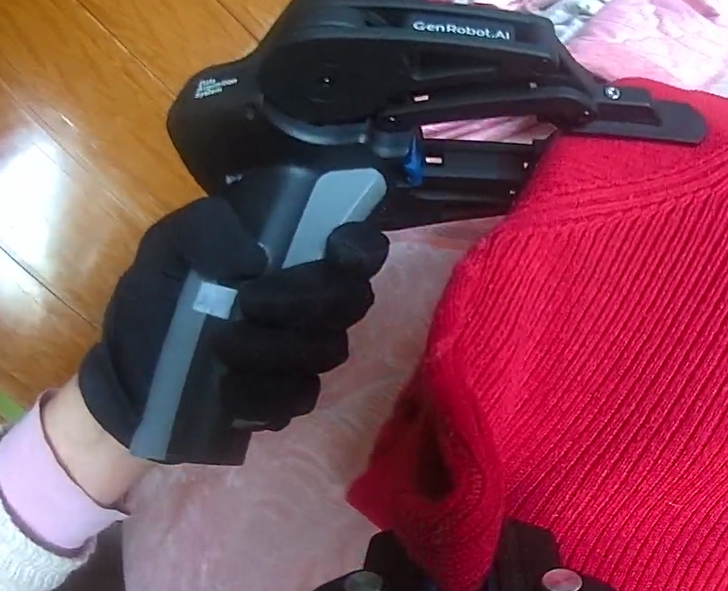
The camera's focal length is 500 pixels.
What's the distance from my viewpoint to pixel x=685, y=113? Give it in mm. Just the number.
128

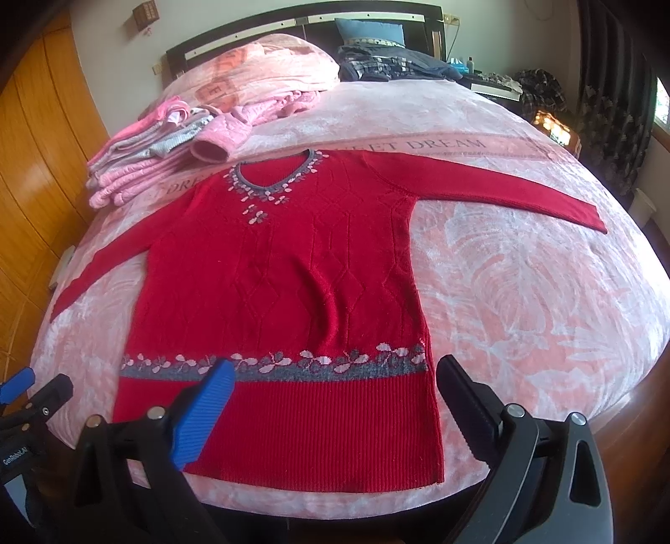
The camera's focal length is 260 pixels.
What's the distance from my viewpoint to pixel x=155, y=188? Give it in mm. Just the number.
553

